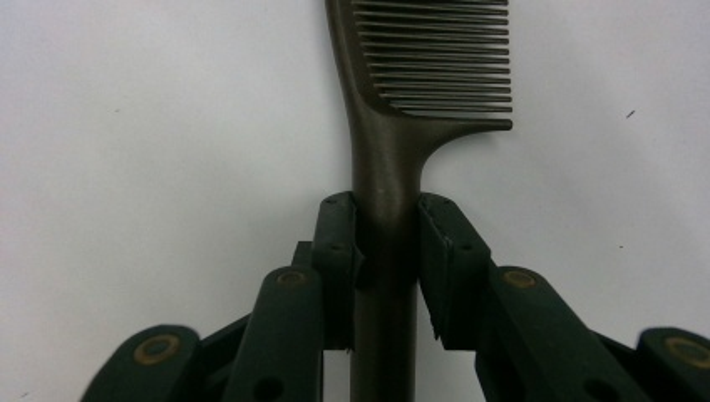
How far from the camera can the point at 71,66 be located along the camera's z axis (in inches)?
3.90

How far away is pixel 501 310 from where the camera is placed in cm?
6.3

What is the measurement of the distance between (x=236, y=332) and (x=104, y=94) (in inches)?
3.13

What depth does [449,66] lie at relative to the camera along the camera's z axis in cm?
8.7

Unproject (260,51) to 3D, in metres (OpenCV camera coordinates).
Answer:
(-0.026, -0.042, 0.102)

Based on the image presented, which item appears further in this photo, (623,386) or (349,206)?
(349,206)

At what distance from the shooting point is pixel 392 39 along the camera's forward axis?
0.083m

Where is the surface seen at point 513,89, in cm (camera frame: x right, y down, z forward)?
(4.5, -3.1, 10.2)

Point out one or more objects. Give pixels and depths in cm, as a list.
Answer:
- dark comb (419, 92): 8.5 cm

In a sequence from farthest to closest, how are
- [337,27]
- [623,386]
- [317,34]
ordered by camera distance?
[317,34] > [337,27] > [623,386]

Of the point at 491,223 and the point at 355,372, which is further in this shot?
the point at 491,223

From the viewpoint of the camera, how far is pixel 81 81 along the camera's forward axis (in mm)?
100

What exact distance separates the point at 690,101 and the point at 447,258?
105mm

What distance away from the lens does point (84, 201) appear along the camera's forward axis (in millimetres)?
104

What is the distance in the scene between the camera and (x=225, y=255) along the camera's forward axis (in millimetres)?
109

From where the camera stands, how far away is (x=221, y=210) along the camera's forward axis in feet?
0.352

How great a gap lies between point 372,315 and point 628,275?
9.2 cm

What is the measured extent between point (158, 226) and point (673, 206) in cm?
16.2
